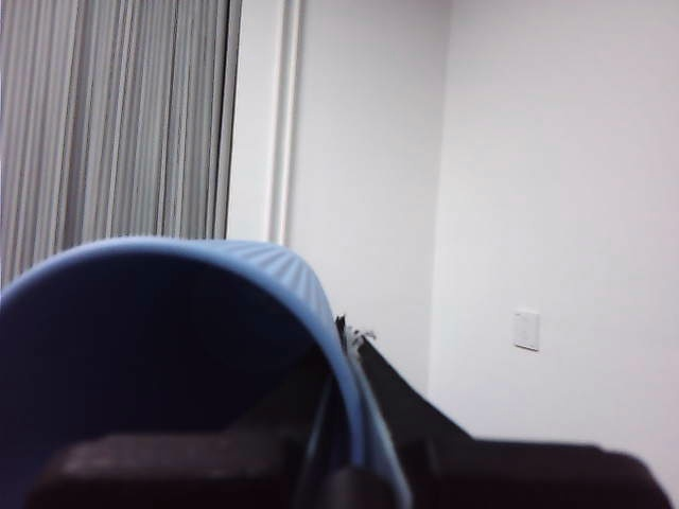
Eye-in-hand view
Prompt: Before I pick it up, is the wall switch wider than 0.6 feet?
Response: No.

